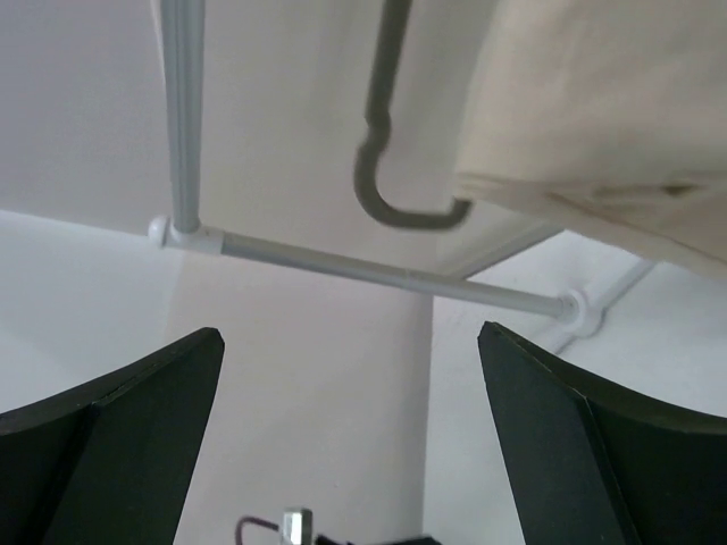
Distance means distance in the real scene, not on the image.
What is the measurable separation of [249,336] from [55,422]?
88.2 cm

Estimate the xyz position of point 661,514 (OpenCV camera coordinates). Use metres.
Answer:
(0.041, 0.033, 0.061)

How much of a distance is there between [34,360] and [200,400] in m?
0.865

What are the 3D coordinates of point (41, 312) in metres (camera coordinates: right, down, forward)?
(-0.594, 0.068, 0.814)

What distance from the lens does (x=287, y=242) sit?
0.891 meters

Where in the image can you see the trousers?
(615, 102)

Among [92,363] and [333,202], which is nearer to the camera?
[333,202]

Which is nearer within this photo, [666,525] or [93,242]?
[666,525]

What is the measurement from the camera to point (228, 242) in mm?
337

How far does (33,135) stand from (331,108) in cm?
43.9

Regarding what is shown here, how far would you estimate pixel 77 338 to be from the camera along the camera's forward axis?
0.823 meters

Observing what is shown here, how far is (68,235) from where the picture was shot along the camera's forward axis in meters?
0.861

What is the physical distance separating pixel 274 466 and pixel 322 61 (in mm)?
755

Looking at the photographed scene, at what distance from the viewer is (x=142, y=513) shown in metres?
0.096

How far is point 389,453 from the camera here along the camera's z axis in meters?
0.968

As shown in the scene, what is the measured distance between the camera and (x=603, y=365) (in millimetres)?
520

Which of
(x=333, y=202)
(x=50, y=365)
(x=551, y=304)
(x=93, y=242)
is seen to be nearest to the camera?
(x=551, y=304)

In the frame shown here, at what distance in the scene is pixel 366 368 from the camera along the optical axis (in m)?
0.998
